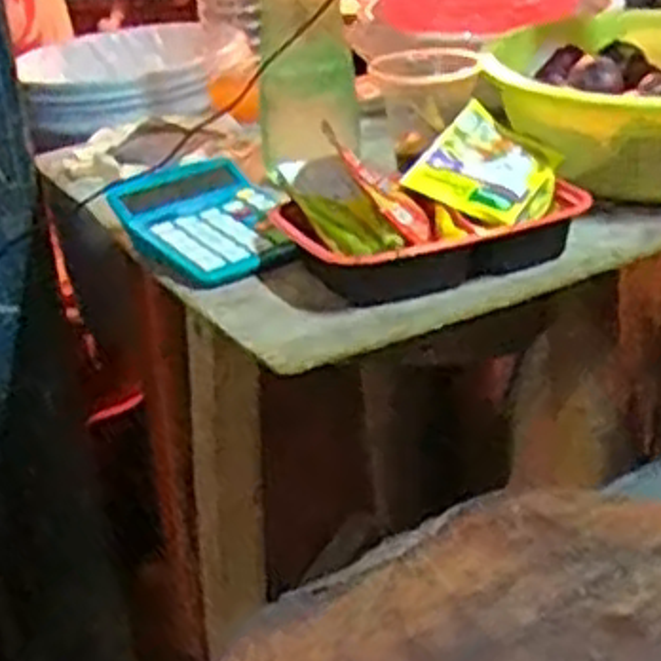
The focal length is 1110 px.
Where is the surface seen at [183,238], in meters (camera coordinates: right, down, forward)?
(-0.112, -0.071, 0.851)

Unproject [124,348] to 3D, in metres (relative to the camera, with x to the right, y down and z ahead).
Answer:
(-0.287, 0.024, 1.568)

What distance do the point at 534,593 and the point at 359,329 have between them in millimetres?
230

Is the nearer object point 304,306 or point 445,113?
point 304,306

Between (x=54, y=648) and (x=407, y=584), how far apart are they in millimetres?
873

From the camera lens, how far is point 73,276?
4.671ft

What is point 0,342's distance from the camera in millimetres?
1159

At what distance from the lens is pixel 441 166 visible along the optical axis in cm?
82.1

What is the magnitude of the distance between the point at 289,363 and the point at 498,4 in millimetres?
558

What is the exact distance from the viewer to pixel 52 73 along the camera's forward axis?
1306mm

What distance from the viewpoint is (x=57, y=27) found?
1.861 meters

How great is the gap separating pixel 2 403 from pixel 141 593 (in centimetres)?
30.8

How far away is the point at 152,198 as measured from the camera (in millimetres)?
889

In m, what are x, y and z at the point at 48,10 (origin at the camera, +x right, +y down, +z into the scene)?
(-0.468, -0.533, 1.844)

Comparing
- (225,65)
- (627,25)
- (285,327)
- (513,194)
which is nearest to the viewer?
(285,327)

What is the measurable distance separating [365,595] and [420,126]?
0.458 m

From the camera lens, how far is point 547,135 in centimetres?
89.5

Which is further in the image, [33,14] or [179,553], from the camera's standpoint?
[33,14]

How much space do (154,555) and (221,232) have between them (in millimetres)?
625

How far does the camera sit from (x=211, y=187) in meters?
0.912

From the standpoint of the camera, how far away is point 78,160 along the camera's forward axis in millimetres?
1056

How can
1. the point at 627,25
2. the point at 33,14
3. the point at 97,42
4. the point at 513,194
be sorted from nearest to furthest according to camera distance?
the point at 513,194 → the point at 627,25 → the point at 97,42 → the point at 33,14

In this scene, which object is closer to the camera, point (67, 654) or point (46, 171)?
point (46, 171)
